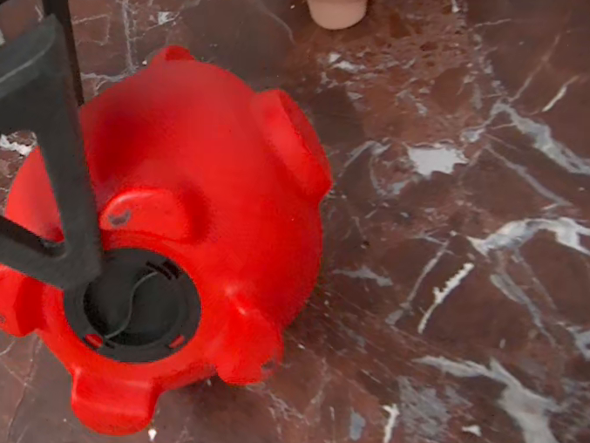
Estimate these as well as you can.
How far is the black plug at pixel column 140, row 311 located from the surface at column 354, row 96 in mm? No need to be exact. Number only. 154
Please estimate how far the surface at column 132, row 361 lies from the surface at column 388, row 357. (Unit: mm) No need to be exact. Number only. 98
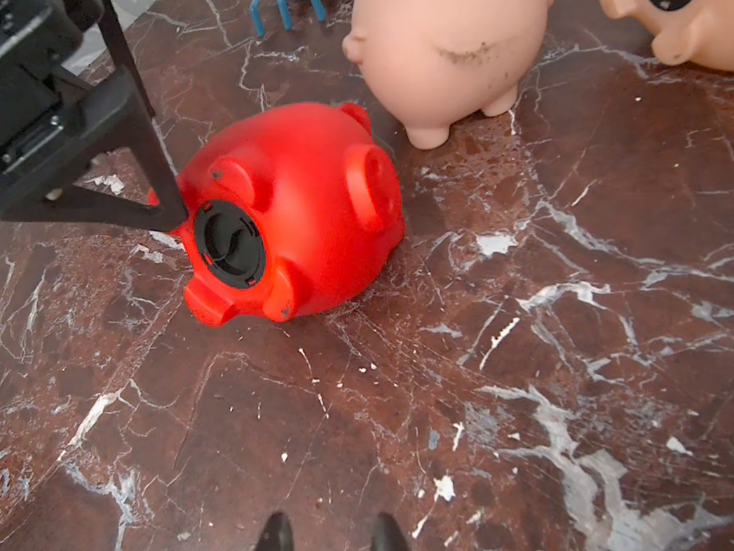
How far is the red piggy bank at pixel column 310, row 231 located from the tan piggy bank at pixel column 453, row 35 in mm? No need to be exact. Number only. 132
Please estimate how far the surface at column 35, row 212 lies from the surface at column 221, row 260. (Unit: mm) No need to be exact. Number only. 81
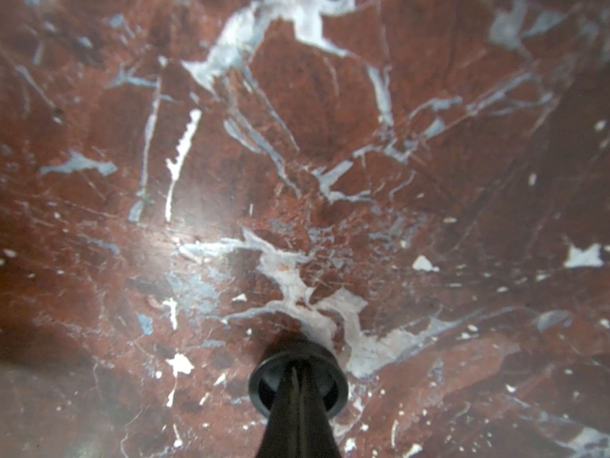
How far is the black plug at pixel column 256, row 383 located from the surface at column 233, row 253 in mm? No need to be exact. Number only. 45
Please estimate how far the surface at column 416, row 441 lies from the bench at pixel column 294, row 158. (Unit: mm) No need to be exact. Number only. 126
